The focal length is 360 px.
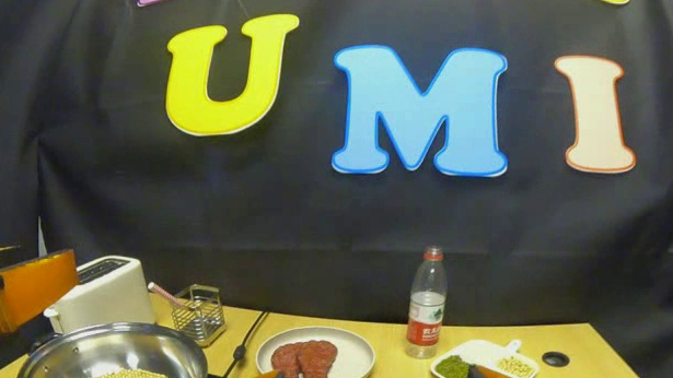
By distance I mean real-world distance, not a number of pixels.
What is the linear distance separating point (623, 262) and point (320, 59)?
82.5 centimetres

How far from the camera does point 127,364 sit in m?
0.394

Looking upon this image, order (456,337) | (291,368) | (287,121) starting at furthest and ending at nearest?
1. (287,121)
2. (456,337)
3. (291,368)

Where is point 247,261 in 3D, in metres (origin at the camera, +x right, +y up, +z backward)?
(-0.197, -0.176, -0.738)

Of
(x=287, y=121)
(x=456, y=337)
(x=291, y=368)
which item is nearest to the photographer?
(x=291, y=368)

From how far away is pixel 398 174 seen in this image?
0.679 meters

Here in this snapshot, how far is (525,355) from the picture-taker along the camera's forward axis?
50.1 centimetres

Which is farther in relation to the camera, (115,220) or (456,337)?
(115,220)

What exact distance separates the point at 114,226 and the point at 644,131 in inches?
50.87

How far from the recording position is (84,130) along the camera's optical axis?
30.93 inches

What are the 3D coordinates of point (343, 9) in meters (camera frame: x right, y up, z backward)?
(0.003, 0.460, -0.694)

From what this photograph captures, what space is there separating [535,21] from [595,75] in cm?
19.2

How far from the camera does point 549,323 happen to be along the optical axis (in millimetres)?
615

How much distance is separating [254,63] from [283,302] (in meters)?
0.597

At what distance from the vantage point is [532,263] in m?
0.623

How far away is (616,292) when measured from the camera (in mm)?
564

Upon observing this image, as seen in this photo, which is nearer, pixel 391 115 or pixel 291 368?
pixel 291 368

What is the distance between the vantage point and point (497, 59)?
0.629m

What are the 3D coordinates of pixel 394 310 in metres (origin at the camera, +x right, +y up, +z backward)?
(0.120, -0.289, -0.688)

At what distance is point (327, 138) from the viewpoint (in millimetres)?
702

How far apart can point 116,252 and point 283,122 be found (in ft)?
1.890

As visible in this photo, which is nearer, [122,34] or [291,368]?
[291,368]

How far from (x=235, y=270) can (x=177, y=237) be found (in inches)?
6.62
